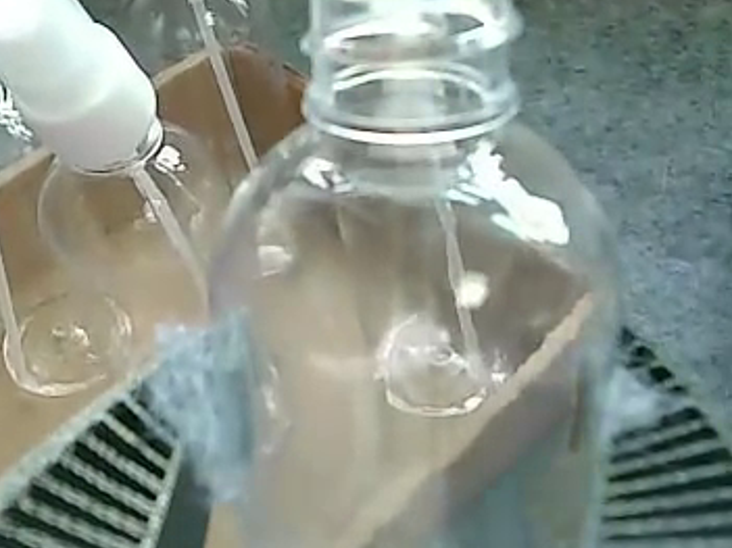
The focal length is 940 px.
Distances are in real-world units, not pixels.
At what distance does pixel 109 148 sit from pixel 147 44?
0.069 m

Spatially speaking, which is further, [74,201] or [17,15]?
[74,201]

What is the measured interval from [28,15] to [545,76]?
0.748ft

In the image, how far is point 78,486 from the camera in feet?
0.324

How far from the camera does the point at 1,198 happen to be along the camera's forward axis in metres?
0.215

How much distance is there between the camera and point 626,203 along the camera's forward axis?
0.296 meters

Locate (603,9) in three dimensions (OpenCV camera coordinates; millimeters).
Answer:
(89, -99, 357)

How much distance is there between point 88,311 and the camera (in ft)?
0.913

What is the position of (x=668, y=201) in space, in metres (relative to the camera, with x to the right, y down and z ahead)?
(0.091, -0.023, 0.296)

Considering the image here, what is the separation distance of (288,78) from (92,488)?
0.659 ft

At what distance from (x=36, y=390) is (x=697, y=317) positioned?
184mm

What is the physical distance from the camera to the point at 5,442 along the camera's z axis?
0.829 feet

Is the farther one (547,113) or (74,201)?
(547,113)

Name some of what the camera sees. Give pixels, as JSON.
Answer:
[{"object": "clear bottle", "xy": [399, 334]}]

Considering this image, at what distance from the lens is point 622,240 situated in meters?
0.286

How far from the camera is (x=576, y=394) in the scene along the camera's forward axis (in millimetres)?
114

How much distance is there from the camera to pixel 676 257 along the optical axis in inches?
11.09

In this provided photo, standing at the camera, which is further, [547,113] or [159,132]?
[547,113]
